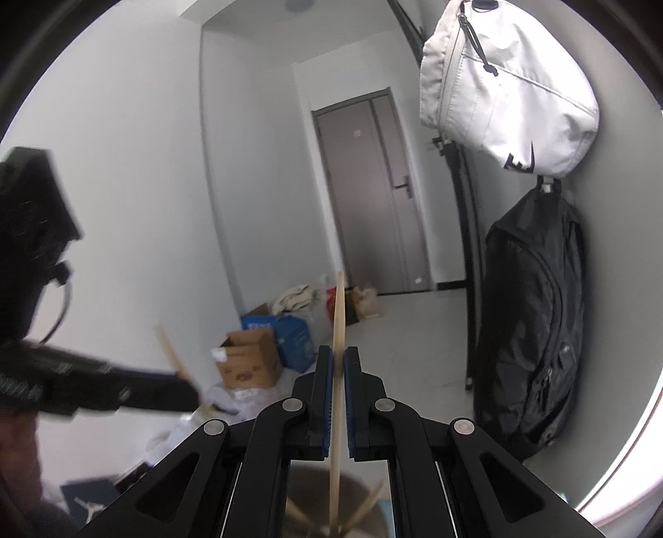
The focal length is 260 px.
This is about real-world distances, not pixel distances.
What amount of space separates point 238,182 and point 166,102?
0.702 metres

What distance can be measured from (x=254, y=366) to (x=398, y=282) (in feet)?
5.780

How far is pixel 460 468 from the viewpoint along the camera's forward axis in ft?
0.164

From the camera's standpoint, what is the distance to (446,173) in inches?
76.83

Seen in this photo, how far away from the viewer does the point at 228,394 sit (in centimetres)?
101.1

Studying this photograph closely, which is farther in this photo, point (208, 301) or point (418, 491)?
point (208, 301)

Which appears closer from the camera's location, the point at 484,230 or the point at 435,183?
the point at 484,230

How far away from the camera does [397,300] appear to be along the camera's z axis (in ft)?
7.401

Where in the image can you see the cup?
(307, 500)

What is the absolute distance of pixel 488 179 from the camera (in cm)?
78.9

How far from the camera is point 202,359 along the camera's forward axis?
104.4 centimetres

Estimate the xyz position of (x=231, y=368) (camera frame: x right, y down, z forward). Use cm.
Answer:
(-49.0, 36.4, 104.2)

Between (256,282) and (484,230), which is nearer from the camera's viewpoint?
(484,230)

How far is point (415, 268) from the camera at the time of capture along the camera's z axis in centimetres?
235.3

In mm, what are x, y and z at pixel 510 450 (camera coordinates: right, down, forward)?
(287, 272, 291)

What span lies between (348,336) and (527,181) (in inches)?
58.65

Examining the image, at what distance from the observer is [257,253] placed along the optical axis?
1.543 metres

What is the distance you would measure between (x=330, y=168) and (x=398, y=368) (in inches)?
78.95
